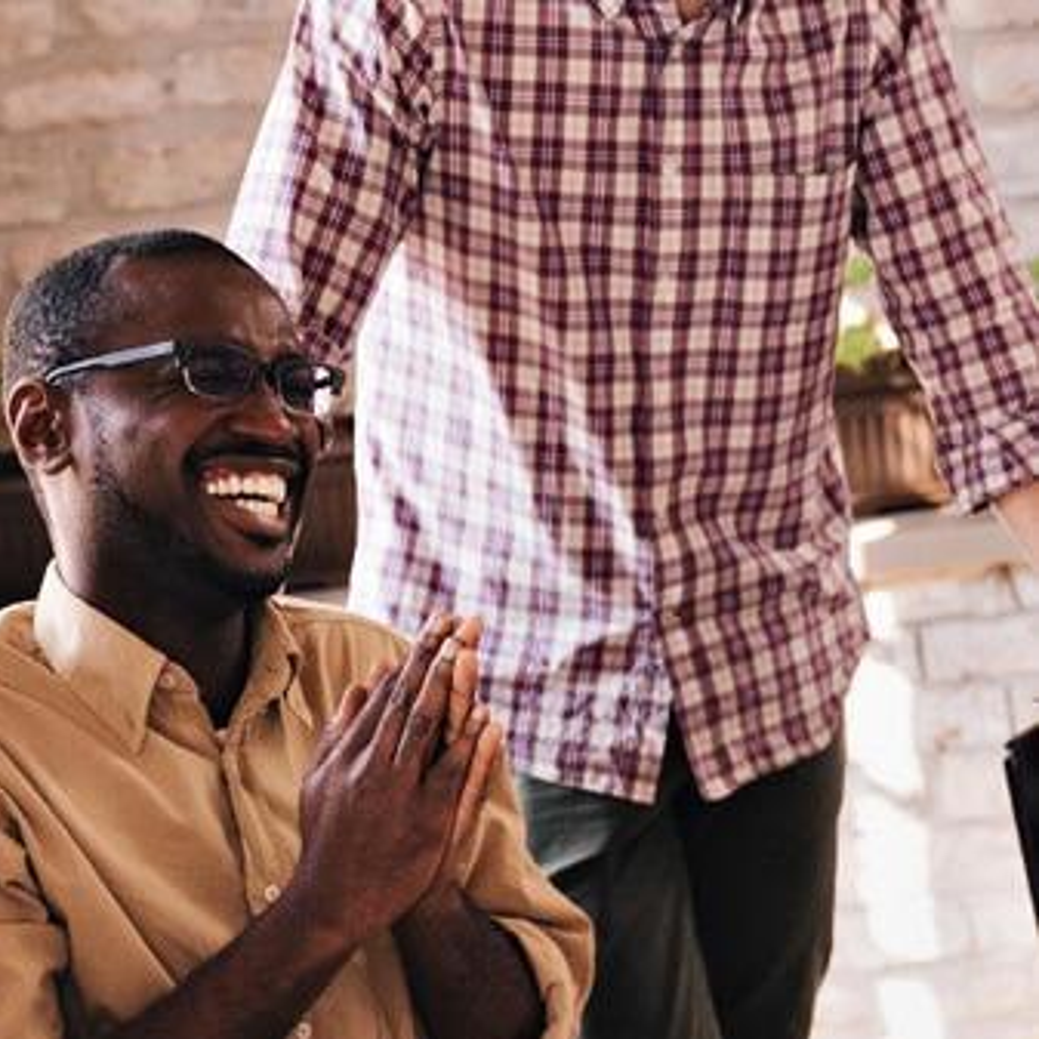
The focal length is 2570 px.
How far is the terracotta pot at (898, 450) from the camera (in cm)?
312.7
